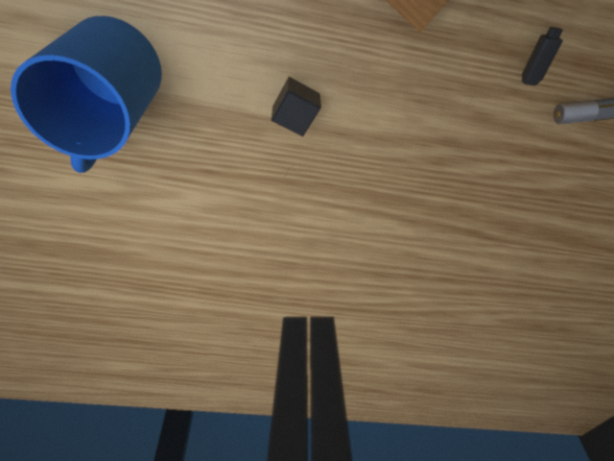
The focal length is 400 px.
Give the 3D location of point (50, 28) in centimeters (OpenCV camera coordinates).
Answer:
(-20.2, -15.9, 31.6)

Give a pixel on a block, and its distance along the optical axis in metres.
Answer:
[295, 107], 0.330 metres

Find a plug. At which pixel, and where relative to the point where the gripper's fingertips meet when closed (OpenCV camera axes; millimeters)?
(542, 57), offset (191, -168, 213)

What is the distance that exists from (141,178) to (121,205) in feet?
0.153

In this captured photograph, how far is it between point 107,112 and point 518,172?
0.396m

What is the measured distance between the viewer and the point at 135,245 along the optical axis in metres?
0.476

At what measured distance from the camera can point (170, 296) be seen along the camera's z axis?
1.772 feet

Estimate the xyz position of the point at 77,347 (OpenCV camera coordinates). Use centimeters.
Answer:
(-35.4, 18.0, 61.9)

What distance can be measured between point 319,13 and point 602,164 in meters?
0.324

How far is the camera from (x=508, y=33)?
1.064 feet

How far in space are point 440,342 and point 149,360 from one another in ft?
1.527

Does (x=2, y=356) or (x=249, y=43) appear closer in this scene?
(x=249, y=43)

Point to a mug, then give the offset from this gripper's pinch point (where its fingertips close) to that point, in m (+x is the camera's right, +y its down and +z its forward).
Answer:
[82,98], offset (-0.187, -0.137, 0.220)

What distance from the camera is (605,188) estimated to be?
43.1 cm

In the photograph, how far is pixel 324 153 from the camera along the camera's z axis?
396mm

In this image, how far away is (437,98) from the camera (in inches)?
14.18

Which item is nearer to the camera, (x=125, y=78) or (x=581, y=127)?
(x=125, y=78)

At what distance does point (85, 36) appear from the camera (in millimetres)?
275

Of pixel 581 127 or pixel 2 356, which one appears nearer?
pixel 581 127

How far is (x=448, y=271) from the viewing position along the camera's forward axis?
0.516m

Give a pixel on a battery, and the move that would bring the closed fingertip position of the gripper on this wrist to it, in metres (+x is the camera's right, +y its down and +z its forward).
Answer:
(584, 111), offset (0.243, -0.132, 0.240)
